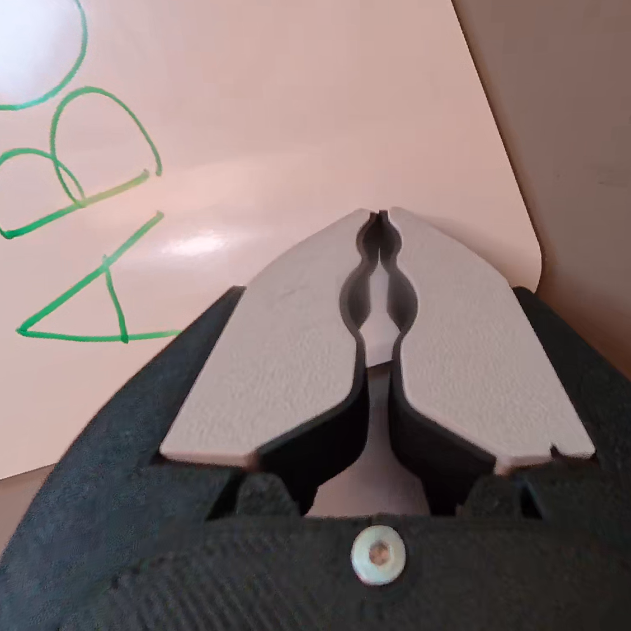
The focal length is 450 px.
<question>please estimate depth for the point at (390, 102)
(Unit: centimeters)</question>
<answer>13.9 cm</answer>
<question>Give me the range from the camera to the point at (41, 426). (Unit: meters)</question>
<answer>0.189 m</answer>
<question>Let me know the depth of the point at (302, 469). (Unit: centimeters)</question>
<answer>7.4 cm</answer>
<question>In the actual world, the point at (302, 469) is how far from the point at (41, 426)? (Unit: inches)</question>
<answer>5.9 in</answer>
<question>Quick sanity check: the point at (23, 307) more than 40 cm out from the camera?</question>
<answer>no</answer>
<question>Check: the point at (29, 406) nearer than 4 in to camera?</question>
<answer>no</answer>
